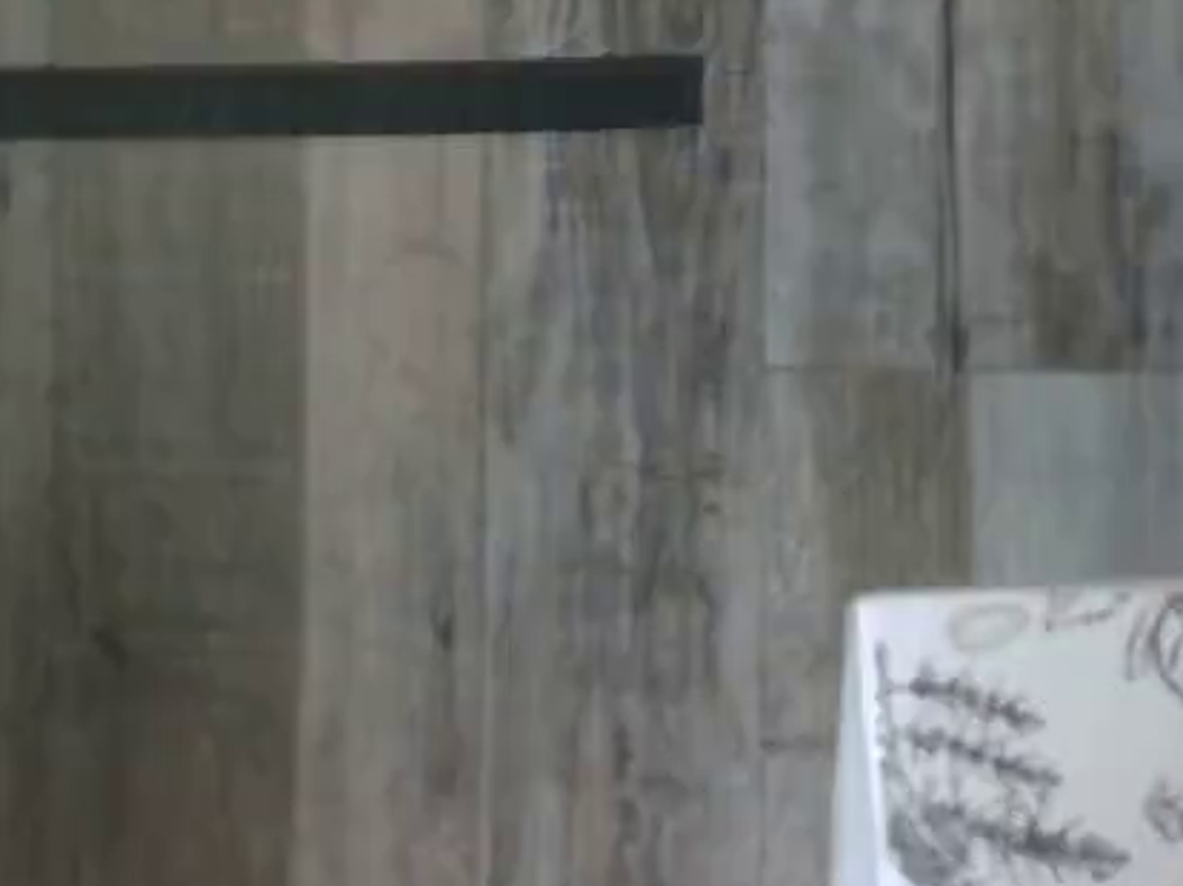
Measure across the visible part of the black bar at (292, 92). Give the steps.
Actual size ≈ 1.8 cm
Edges: (292, 64), (293, 135)
Size in pixels = √((293 − 292)² + (135 − 64)²) = 71 px
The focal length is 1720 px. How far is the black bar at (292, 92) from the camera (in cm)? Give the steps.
Depth = focal length × actual size ÷ size in pixels = 1720 × 1.8 ÷ 71 = 43.6 cm
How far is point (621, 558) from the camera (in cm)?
44.0
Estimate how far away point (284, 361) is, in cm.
44.4
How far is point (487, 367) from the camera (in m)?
0.442
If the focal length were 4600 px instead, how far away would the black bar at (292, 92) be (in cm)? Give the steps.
Depth = focal length × actual size ÷ size in pixels = 4600 × 1.8 ÷ 71 = 116.6 cm
